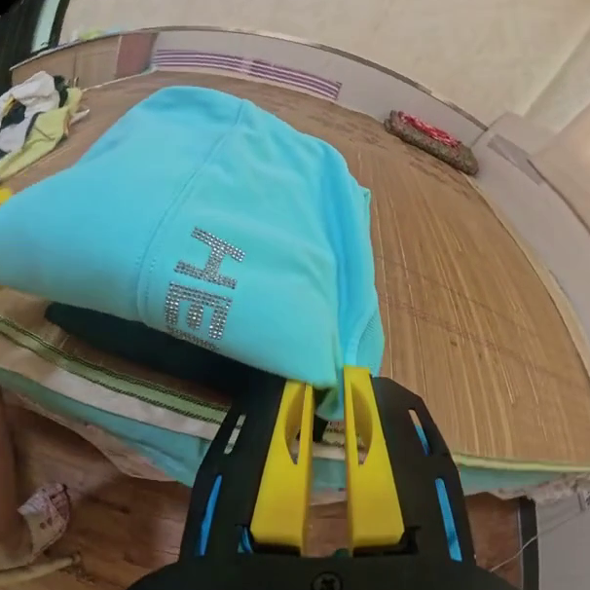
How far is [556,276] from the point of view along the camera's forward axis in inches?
29.04

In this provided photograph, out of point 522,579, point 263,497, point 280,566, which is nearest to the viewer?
point 280,566

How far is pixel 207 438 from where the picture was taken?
175mm

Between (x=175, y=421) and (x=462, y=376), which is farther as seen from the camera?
(x=462, y=376)

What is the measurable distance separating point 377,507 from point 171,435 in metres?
0.174

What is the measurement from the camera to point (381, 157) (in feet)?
2.788

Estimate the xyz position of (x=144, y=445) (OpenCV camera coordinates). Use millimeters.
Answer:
(-123, 109, 176)

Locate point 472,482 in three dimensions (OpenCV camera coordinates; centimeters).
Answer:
(19.6, 19.4, 20.7)

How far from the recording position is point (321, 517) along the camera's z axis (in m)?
0.515

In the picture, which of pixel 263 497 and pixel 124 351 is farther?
pixel 124 351

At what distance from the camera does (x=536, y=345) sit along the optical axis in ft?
1.269

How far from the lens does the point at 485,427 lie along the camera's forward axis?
8.98 inches

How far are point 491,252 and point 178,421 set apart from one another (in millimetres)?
753

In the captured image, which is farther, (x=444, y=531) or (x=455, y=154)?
(x=455, y=154)

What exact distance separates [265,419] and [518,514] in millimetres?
1305

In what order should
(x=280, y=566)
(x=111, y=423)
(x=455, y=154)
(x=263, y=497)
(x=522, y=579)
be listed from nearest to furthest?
(x=280, y=566) → (x=263, y=497) → (x=111, y=423) → (x=522, y=579) → (x=455, y=154)

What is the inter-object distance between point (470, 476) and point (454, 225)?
59.4 cm

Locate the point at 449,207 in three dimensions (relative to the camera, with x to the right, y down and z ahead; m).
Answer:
(0.431, -0.276, 0.714)

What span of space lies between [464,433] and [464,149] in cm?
186.0

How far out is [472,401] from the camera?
0.249 metres

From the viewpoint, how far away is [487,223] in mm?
794

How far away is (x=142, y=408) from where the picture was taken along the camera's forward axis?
17.1 cm

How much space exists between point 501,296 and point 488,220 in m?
0.543
